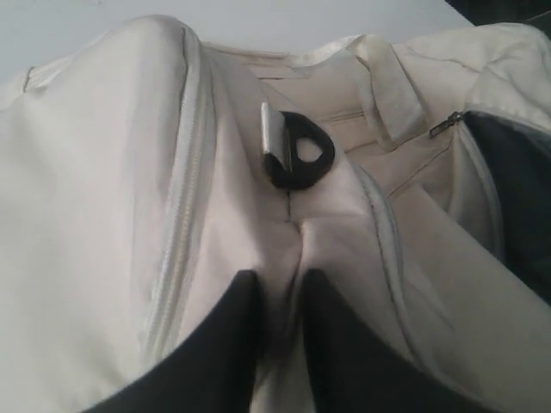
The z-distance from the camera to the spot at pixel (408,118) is 41 centimeters.
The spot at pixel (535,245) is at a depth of 35 centimeters.
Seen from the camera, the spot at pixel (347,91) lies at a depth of 43 centimeters.
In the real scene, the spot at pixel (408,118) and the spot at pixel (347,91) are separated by 7 centimeters, point to point.
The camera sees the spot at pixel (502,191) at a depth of 36 centimeters.
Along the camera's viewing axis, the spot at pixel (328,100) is 42 centimeters out.
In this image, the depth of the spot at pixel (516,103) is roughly 32 centimeters.
